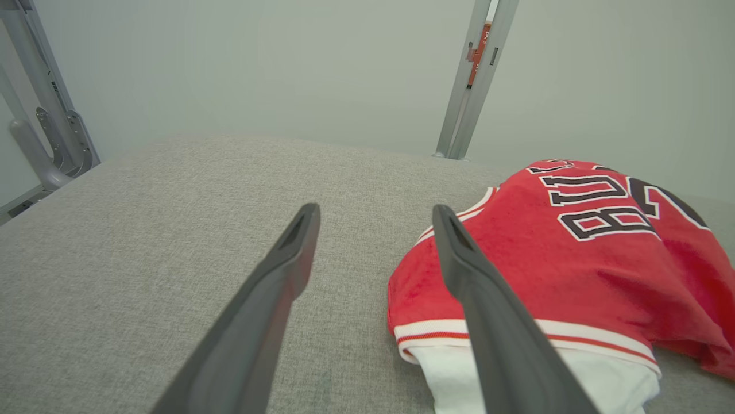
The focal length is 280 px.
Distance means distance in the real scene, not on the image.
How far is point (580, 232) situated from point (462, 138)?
0.55 m

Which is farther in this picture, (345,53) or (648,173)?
(648,173)

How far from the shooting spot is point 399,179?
337 mm

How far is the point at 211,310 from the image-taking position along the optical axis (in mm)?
181

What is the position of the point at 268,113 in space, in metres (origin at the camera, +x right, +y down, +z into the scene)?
(-0.244, -0.210, 0.699)

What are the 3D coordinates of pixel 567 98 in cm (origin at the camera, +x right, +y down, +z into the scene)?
(46.2, -22.6, 62.6)

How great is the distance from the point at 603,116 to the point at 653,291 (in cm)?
66.7

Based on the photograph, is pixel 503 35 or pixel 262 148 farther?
pixel 503 35

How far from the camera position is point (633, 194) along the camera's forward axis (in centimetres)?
21.3

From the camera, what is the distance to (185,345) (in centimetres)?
16.2

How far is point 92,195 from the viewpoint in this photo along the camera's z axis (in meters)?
0.27

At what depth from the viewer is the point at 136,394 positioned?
0.14 metres

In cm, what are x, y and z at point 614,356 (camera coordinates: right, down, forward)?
(13.6, 8.8, 14.5)

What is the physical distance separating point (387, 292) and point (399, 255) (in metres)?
0.04

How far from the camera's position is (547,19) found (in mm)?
545

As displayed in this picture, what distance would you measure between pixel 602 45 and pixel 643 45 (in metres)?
0.09

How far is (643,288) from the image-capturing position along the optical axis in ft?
0.54

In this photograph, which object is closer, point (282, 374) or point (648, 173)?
point (282, 374)

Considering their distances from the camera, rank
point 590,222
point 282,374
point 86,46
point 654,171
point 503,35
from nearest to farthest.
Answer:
point 282,374 → point 590,222 → point 503,35 → point 86,46 → point 654,171

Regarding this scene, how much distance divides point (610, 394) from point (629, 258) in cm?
8.5

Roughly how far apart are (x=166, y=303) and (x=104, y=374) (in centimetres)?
4.6

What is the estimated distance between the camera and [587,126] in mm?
657

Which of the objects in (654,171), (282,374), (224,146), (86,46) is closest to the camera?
(282,374)
